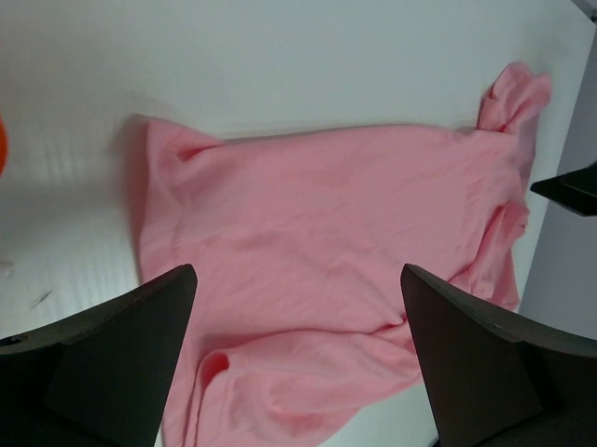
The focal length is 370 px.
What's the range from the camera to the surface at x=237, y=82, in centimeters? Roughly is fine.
Close to 19cm.
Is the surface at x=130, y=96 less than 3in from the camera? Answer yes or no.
No
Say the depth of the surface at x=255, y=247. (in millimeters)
Roughly 229mm from the viewpoint.
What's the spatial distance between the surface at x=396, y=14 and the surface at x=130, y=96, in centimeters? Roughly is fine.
Just about 20cm.
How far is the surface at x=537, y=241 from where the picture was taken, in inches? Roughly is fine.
Maybe 31in.
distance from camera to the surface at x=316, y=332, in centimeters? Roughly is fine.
Somewhere near 29cm.
